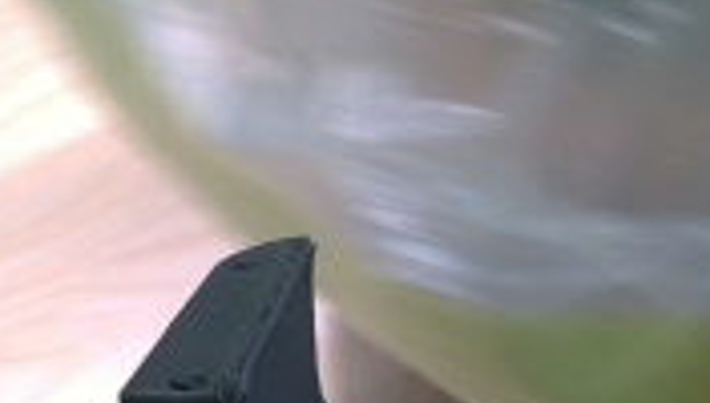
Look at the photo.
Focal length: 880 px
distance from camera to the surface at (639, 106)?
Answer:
about 11.9 cm
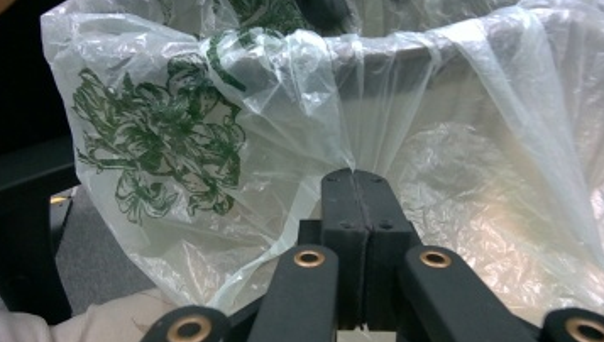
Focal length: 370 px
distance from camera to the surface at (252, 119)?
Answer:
about 11.8 cm
